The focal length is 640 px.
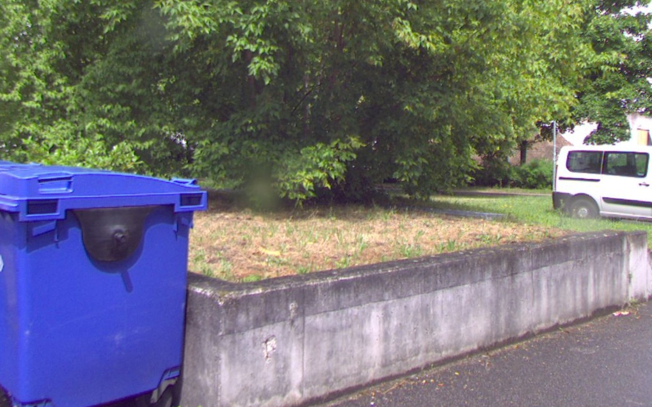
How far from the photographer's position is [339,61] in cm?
812

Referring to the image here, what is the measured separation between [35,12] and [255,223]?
15.1 ft

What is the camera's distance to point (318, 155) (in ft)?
23.5

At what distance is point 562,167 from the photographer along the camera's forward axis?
16684 millimetres

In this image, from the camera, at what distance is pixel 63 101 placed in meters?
8.06

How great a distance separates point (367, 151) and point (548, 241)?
3.48 metres

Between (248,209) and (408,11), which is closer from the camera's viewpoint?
(408,11)

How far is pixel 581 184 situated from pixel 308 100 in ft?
33.8

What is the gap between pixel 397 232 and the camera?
5453 millimetres

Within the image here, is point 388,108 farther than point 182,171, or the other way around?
point 388,108

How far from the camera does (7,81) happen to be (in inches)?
305

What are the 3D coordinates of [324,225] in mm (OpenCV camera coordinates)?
(-24, 212, 6391)

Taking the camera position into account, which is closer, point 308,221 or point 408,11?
point 308,221

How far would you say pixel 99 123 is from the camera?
7215 millimetres

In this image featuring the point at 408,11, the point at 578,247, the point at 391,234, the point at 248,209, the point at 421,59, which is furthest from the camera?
the point at 421,59

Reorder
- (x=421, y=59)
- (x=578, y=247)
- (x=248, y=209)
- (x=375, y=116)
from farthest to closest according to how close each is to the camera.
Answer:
1. (x=375, y=116)
2. (x=421, y=59)
3. (x=248, y=209)
4. (x=578, y=247)

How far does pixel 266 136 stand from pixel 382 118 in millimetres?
1606

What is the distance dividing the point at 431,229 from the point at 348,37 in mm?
2158

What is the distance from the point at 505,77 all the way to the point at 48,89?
230 inches

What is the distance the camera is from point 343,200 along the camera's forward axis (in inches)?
380

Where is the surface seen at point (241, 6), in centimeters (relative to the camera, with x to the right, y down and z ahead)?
(-91, -205, 664)

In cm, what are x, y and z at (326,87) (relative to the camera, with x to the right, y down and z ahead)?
(-1, -160, 903)

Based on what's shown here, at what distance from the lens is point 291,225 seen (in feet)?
20.3
